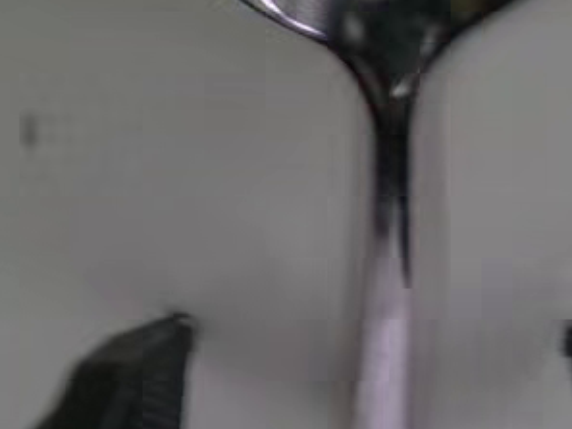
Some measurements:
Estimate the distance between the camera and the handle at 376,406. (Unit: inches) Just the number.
4.3

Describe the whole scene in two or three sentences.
A spoon-like utensil lies on a plain, pale grey surface, with its wide end cut off by the top of the photo and its handle running down to the bottom edge. Dark gripper parts show at the lower left and at the right edge. The picture is blurry, and there is a small dark smudge on the left.

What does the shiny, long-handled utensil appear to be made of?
Shiny metal

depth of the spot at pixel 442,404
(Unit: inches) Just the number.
4.4

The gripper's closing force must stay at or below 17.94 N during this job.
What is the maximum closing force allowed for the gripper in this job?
The maximum closing force allowed is 17.94 N.

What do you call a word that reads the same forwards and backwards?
A palindrome

